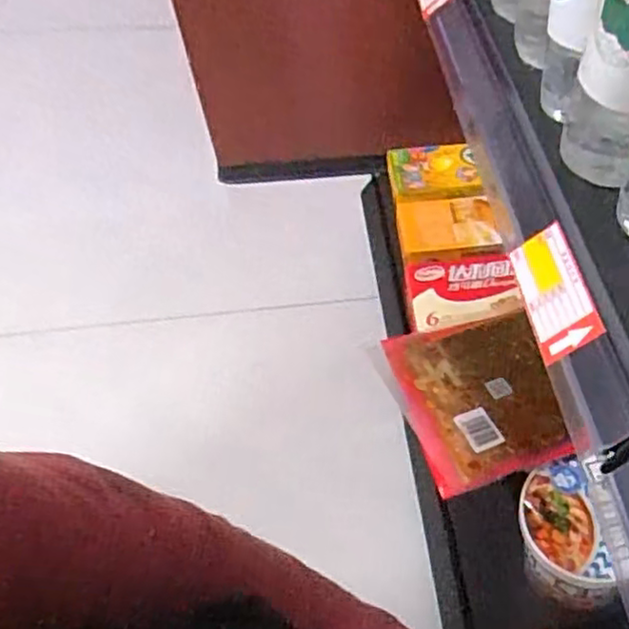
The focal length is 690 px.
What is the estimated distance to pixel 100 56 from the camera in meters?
1.409

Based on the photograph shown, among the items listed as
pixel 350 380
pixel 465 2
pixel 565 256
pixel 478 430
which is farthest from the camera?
pixel 350 380

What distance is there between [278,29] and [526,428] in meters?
0.692

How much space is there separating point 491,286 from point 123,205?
2.515ft

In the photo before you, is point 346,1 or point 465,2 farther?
point 346,1

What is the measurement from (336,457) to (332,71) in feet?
1.738

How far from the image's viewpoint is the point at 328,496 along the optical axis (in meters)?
0.813

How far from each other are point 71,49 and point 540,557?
1.278 metres

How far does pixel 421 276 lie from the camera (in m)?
0.744

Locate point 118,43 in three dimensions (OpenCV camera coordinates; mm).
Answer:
(-316, -462, 1388)

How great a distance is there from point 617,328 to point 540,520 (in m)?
0.214

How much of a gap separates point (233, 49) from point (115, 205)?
1.216 ft

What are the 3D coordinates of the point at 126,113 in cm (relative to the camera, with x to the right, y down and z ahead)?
(-30.3, -33.8, 136.3)

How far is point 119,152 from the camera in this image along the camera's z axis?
133.4 centimetres

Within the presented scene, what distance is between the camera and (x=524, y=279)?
40.8 centimetres

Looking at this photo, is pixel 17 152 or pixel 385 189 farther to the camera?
pixel 17 152

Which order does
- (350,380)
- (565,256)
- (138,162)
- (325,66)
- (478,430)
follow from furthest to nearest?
(138,162) → (325,66) → (350,380) → (478,430) → (565,256)

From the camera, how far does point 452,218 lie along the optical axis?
0.821 metres

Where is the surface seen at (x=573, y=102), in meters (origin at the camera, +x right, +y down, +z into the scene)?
(0.174, -0.141, 0.454)

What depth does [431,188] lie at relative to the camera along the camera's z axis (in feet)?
2.818

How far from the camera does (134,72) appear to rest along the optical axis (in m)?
1.370

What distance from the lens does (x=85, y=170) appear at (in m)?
1.357
